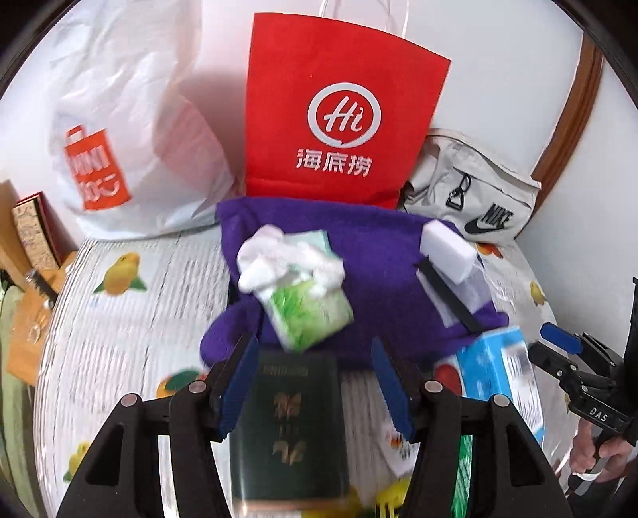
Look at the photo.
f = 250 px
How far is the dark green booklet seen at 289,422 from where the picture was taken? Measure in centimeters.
13.7 cm
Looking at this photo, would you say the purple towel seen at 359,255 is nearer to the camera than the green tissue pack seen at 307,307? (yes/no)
no
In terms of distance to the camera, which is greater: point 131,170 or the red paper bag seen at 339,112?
the red paper bag seen at 339,112
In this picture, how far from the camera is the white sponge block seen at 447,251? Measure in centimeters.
28.7 cm
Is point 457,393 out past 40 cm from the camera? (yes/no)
no
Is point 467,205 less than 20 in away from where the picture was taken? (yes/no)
yes
